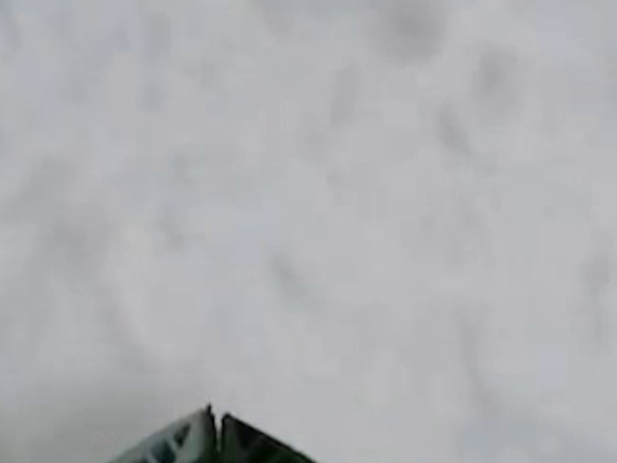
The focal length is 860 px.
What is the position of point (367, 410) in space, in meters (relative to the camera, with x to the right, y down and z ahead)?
(0.008, 0.026, 0.124)

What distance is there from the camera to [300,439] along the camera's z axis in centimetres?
12.3

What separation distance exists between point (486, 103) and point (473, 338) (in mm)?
34

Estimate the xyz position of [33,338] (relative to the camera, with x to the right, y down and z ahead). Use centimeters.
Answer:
(-4.2, 1.6, 12.9)

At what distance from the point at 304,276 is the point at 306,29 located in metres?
0.037

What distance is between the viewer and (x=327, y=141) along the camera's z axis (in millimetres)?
130

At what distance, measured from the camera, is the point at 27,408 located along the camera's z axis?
0.127 metres

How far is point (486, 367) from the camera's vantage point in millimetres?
124

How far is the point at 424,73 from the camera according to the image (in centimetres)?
13.0

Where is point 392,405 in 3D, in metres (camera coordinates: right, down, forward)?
(0.012, 0.025, 0.124)

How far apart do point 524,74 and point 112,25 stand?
6.3 cm

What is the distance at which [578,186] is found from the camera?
0.126 m

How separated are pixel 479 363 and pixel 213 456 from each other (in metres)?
0.040

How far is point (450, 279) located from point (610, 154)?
0.028m

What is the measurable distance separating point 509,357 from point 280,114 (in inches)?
1.92

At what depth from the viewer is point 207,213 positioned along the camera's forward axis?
0.426ft

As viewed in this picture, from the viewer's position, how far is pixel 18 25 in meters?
0.136

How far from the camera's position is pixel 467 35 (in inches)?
5.11
